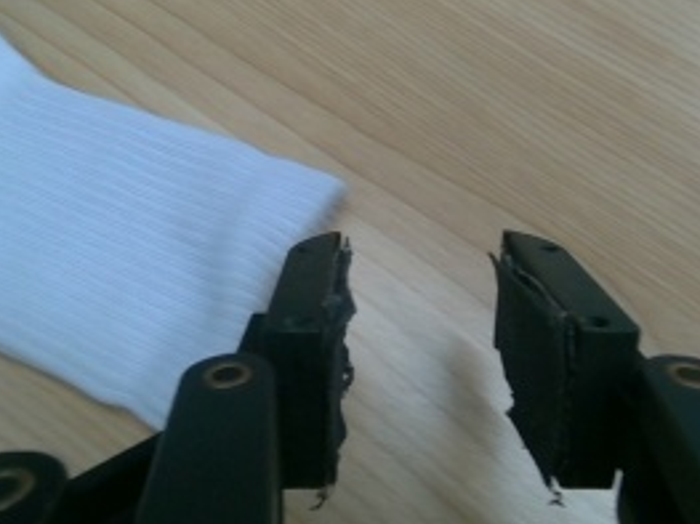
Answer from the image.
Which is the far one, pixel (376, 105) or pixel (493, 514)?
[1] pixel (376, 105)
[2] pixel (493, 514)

[1]

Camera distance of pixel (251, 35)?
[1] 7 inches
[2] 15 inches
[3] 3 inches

[1]

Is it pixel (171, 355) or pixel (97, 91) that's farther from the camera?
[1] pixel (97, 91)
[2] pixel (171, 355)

[1]

